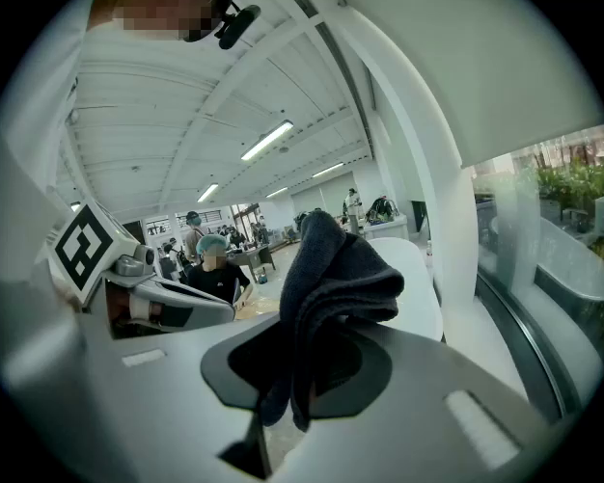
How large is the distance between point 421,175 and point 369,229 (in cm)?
109.7

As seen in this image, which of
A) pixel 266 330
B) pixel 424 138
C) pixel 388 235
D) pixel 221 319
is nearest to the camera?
pixel 266 330

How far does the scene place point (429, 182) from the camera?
1.742ft

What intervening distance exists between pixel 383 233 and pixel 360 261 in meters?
1.790

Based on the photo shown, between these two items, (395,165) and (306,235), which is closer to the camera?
(306,235)

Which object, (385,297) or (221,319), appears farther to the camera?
(221,319)

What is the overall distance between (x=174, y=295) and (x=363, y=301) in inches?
6.36

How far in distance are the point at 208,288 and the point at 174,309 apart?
1.157m

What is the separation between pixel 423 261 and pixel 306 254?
3.916ft

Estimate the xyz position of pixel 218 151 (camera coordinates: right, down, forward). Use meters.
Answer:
(-1.731, -1.860, 2.501)

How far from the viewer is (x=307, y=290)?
0.078 m

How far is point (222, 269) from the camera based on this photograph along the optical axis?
108.2 centimetres

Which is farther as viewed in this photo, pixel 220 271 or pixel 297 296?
pixel 220 271

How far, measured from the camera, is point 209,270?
105.2cm

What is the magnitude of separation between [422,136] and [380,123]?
219.3 centimetres

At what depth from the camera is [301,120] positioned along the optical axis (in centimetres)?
236.4

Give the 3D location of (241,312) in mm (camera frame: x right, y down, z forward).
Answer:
(-392, 464, 853)

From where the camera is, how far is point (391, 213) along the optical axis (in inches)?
74.88

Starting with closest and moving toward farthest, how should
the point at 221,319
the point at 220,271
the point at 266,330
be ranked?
the point at 266,330, the point at 221,319, the point at 220,271

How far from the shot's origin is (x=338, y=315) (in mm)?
78

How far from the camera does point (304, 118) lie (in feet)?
7.602

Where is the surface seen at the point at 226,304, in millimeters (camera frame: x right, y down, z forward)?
(-85, 70, 145)

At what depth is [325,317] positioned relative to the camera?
0.241 ft
